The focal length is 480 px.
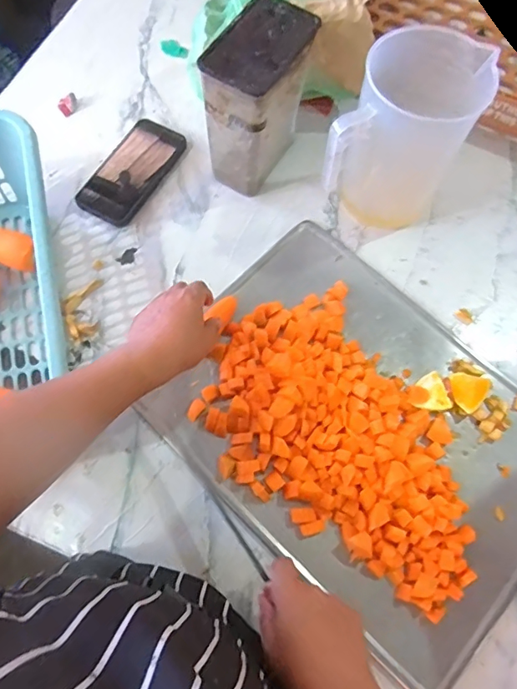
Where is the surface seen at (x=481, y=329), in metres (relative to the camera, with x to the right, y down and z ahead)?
(0.280, -0.019, 0.606)

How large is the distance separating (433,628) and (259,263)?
1.468ft

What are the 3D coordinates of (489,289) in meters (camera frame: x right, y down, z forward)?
(0.301, -0.072, 0.630)

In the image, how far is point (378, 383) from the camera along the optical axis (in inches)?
22.07

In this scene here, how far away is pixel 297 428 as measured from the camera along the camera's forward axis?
0.538m

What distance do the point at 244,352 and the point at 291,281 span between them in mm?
116

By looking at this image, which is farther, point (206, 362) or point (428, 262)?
point (428, 262)

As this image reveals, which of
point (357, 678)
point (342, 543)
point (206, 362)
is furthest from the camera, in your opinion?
point (206, 362)

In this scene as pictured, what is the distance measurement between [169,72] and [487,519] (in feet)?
2.483

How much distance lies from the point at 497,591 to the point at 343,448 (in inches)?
8.16

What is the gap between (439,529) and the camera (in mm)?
496

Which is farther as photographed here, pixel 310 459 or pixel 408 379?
pixel 408 379

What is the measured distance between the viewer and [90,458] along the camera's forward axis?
0.536 metres

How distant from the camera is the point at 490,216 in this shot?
675mm

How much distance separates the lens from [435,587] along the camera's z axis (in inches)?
18.93

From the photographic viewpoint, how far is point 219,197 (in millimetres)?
669

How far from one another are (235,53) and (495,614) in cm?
63.7

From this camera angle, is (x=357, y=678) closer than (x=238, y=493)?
Yes

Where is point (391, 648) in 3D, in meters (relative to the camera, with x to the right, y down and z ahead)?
(0.130, 0.298, 0.477)

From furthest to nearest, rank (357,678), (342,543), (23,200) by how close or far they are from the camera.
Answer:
(23,200)
(342,543)
(357,678)

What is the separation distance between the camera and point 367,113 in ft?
1.637

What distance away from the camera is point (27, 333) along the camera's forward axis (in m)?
0.589

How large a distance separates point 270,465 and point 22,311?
1.170 feet
